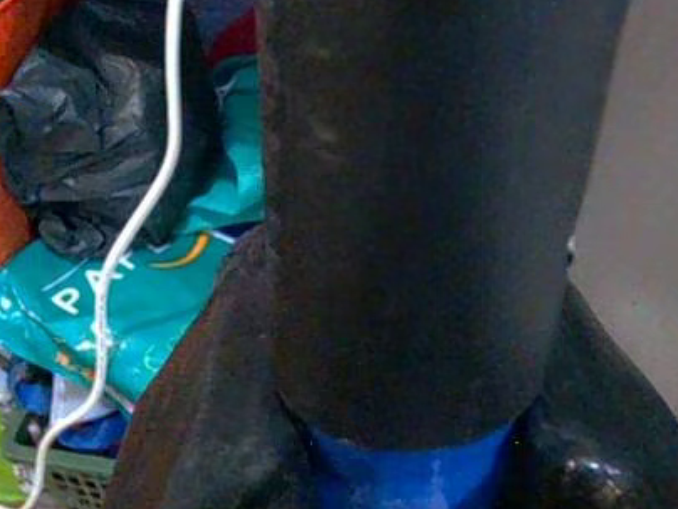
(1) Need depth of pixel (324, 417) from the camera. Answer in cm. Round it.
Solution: Roughly 6 cm.
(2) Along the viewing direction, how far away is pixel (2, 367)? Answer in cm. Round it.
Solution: That's 66 cm.
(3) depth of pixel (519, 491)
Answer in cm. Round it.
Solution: Somewhere near 6 cm.
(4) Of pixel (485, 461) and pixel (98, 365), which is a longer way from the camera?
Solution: It would be pixel (98, 365).
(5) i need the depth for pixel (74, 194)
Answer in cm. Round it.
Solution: Around 47 cm.
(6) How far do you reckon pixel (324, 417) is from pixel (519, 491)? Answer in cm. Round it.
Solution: Looks like 2 cm.
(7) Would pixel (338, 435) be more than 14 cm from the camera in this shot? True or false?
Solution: False.
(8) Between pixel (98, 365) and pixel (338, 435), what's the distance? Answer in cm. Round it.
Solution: That's roughly 44 cm.
